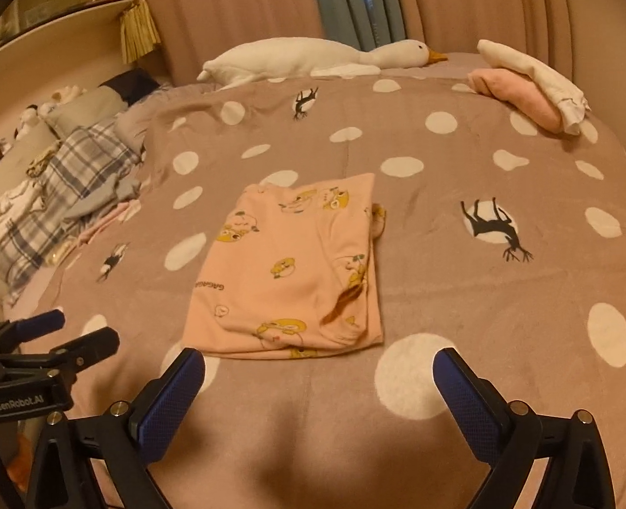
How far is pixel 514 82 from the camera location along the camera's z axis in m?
0.363

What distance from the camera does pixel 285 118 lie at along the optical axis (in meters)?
0.612

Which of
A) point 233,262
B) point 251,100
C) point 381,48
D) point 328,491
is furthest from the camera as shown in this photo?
point 381,48

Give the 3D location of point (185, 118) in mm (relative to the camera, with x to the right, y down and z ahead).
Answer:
(-365, -392, 654)

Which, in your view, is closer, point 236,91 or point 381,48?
point 236,91

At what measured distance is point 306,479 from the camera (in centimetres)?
13.3

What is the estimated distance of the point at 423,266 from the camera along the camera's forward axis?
24.1 centimetres

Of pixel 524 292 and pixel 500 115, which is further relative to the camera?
pixel 500 115

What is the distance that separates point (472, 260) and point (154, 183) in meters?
0.685

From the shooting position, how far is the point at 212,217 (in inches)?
15.98

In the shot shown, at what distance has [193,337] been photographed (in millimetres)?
230

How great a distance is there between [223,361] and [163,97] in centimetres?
119.5

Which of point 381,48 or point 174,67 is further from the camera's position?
point 174,67

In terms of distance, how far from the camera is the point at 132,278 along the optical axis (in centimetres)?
34.5

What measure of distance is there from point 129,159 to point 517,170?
3.999ft

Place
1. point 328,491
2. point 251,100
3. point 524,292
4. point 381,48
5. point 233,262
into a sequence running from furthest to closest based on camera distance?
1. point 381,48
2. point 251,100
3. point 233,262
4. point 524,292
5. point 328,491

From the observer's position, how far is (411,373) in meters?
0.174

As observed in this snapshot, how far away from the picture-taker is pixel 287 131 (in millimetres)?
588

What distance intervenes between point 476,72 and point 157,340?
72.8 centimetres

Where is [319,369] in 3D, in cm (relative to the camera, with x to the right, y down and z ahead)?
(0.5, 8.6, 19.3)

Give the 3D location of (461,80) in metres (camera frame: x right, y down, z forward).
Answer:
(0.389, -0.477, 0.547)

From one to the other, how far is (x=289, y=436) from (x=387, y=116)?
57.3 cm

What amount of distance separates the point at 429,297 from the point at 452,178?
0.691 feet
